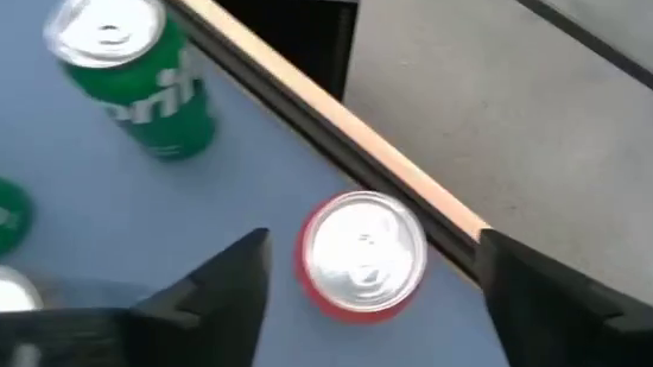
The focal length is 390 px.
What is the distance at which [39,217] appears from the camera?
11.14 inches

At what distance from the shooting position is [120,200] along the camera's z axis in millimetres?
290

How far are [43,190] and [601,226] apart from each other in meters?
1.29

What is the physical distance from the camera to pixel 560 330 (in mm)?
69

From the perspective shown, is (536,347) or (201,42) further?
(201,42)

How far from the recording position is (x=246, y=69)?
297 mm

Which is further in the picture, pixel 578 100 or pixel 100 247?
pixel 578 100

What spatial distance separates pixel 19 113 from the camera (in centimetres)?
30.6

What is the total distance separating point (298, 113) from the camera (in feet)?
0.94

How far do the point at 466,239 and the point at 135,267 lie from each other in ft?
0.74

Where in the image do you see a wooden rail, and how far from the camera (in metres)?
[316,108], 0.273 metres

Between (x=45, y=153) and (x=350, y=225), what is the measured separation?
275 millimetres

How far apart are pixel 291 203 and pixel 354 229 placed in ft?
0.50

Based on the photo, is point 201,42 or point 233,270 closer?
point 233,270

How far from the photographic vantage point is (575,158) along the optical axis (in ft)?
3.79

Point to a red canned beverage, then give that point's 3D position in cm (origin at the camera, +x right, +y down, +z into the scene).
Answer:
(362, 257), at (1.3, 2.5, 13.3)

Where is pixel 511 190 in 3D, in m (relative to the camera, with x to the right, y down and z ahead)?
(0.548, 0.021, 1.120)

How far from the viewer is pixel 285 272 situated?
0.26m

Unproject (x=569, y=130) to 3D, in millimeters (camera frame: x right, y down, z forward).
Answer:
(775, -171, 1190)
